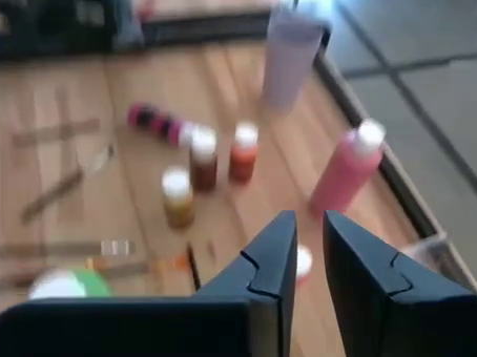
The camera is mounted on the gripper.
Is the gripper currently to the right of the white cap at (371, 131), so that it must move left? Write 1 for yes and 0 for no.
0
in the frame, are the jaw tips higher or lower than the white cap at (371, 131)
lower
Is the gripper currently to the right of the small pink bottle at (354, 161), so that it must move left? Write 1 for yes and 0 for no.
0
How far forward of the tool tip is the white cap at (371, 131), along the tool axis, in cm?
~24.3 cm
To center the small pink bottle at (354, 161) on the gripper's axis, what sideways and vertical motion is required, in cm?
right: 6.4 cm and down: 6.4 cm
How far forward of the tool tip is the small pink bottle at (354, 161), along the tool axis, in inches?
~9.8 in
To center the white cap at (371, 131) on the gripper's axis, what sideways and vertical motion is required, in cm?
right: 7.7 cm and down: 3.1 cm
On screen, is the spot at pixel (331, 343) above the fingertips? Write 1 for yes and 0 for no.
0
